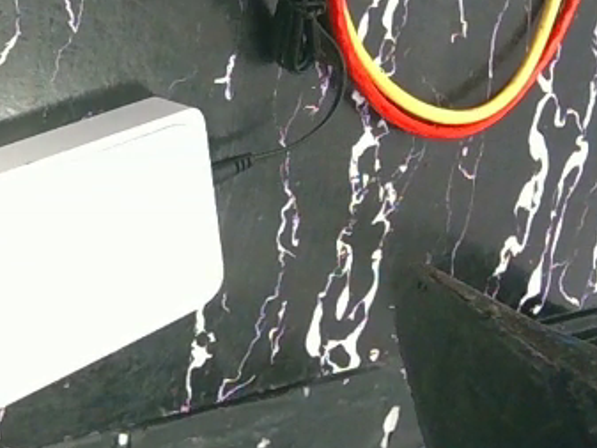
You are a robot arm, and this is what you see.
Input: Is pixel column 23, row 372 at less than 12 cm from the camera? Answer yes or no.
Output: no
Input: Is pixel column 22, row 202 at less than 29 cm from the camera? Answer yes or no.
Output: yes
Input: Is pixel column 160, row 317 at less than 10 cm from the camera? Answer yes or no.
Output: no
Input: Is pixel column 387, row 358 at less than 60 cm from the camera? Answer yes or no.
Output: yes
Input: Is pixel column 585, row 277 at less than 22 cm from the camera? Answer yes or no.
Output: no
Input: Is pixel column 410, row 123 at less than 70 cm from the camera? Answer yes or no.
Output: yes
